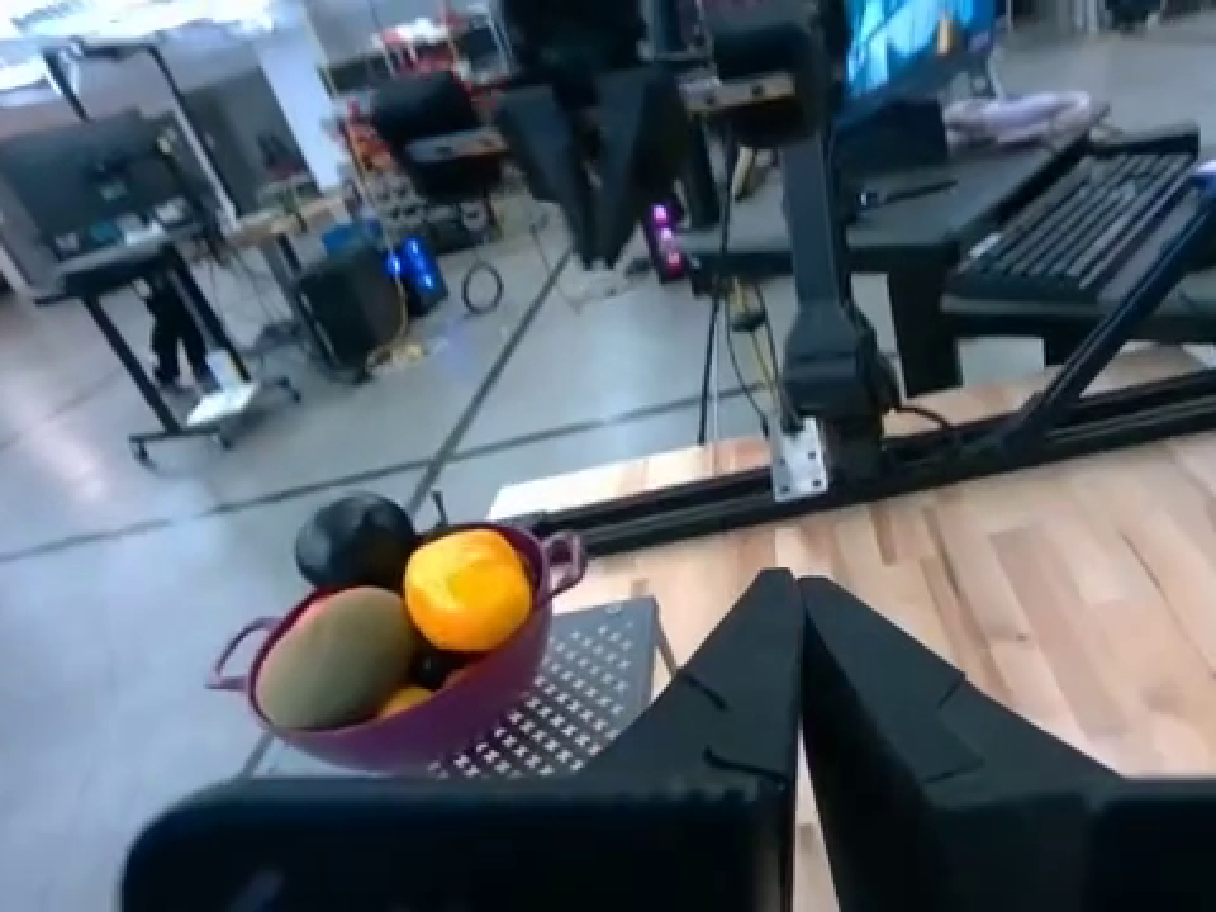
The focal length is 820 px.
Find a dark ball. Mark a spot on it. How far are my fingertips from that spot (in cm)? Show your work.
Where the fingertips would meet: at (797, 606), depth: about 11.0 cm
Dark ball: at (358, 538), depth: about 40.6 cm
Ahead = object depth - fingertip depth = 40.6 - 11.0 = 29.6 cm
Right of the fingertips: about -19.1 cm
Down from the fingertips: about 1.8 cm
Distance = sqrt(ahead^2 + right^2 + down^2) = sqrt(29.6^2 + (-19.1)^2 + 1.8^2) = 35.3 cm
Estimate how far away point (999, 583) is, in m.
0.613
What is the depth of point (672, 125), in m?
0.340
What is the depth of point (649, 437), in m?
2.890
